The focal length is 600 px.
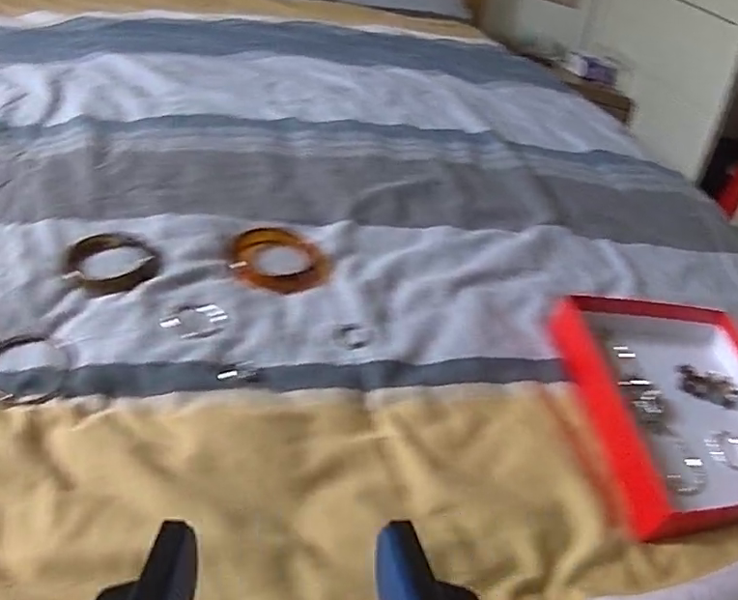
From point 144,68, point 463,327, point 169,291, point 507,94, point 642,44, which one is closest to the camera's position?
point 169,291

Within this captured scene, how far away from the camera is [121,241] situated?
46.1 cm

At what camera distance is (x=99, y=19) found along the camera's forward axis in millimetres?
1100

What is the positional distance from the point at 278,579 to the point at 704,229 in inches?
29.28

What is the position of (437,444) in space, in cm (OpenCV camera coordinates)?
(4.4, 9.0, 36.6)

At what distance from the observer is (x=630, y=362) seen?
0.479m

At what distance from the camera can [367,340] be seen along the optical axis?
43.2 cm

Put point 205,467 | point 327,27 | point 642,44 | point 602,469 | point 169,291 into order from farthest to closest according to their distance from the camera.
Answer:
point 642,44 → point 327,27 → point 169,291 → point 602,469 → point 205,467

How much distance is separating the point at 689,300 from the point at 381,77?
626 mm

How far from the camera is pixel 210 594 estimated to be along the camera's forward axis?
0.249m

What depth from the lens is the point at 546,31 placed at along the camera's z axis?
6.730 ft

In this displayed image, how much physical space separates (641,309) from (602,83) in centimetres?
171.0

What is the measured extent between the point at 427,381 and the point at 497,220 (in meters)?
0.259

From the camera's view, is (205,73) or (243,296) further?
(205,73)

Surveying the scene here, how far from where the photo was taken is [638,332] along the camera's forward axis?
0.506 meters

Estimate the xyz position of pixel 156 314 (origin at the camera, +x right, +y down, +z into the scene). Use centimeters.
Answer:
(-15.0, 0.8, 40.3)

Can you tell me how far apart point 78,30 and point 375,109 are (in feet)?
2.278

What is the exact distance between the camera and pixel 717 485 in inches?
15.47

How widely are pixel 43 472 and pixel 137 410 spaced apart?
0.072 m

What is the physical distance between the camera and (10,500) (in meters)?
0.259

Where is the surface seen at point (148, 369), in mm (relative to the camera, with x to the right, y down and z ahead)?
(-142, 43, 362)

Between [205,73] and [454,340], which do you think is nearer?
[454,340]
